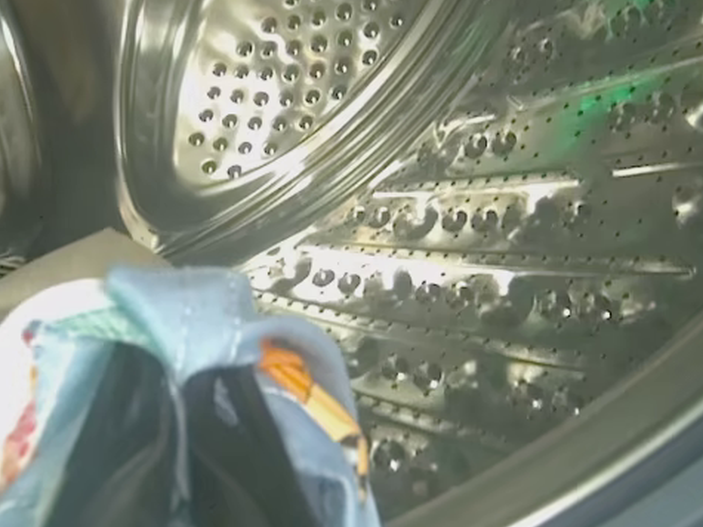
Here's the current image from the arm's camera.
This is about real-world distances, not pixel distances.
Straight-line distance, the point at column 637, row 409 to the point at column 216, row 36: 269 mm.
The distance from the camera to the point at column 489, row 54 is 415 mm.
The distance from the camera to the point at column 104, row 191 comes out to 408 mm.
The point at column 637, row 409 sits 220 mm from the camera.
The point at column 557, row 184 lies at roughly 374 mm from the camera.
